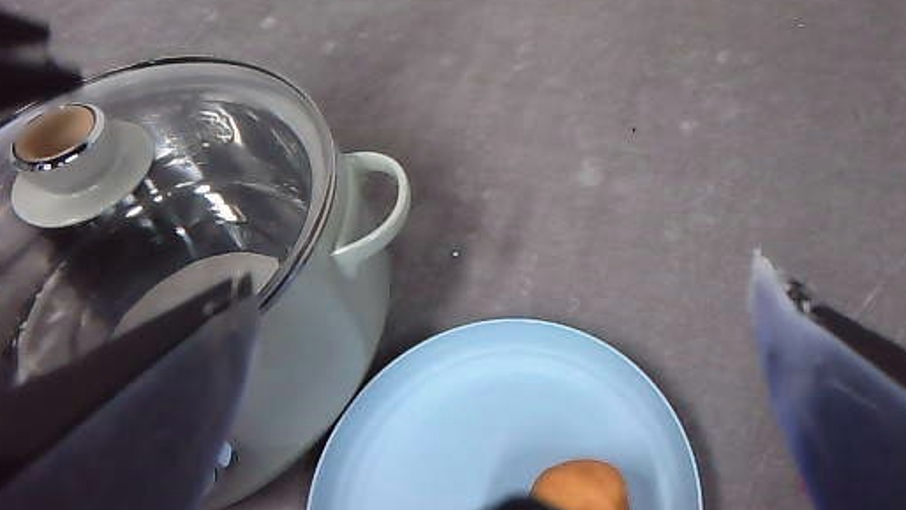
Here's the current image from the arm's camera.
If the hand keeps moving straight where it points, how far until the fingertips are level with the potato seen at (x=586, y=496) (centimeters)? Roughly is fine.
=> About 17 centimeters, forward only.
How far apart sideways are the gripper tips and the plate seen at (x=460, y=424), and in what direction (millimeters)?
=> About 27 millimeters left, I think.
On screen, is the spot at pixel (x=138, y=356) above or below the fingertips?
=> In the picture, the spot at pixel (x=138, y=356) is below the fingertips.
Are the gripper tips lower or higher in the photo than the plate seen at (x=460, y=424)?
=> In the photo, the gripper tips appear higher than the plate seen at (x=460, y=424).
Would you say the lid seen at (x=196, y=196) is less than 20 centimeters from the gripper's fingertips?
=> no
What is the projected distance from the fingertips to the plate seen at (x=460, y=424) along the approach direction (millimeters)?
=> About 248 millimeters along the axis.
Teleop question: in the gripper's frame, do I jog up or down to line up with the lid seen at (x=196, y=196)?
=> You'd move down.
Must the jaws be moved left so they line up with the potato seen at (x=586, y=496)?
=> no
